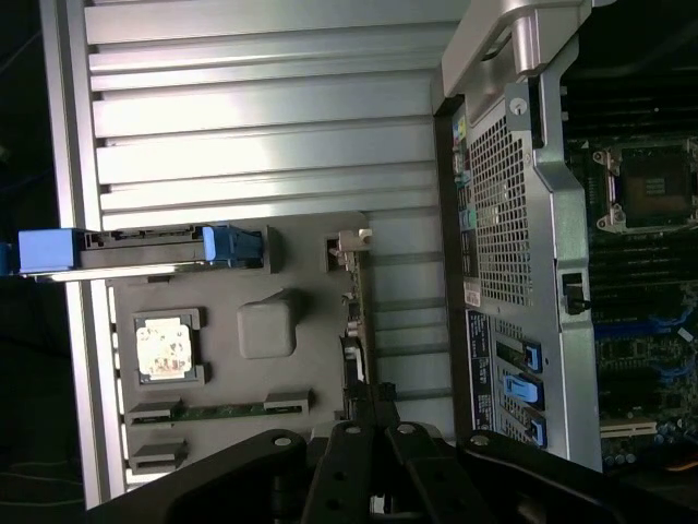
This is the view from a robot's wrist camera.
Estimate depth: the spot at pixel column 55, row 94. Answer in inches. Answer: The z-distance from the camera to the spot at pixel column 55, row 94 is 14.4 in.
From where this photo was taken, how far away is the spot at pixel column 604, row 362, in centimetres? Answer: In this image, the depth of the spot at pixel column 604, row 362 is roughly 35.8 cm.
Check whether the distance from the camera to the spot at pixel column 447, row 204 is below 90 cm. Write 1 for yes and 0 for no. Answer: 1
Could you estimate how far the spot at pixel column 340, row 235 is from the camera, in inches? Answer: Seen from the camera, the spot at pixel column 340, row 235 lies at a depth of 9.6 in.
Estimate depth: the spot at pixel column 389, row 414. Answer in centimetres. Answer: The range from the camera to the spot at pixel column 389, row 414 is 12.5 cm.
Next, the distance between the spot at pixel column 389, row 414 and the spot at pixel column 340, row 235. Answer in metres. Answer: The straight-line distance between the spot at pixel column 389, row 414 and the spot at pixel column 340, row 235 is 0.135 m.
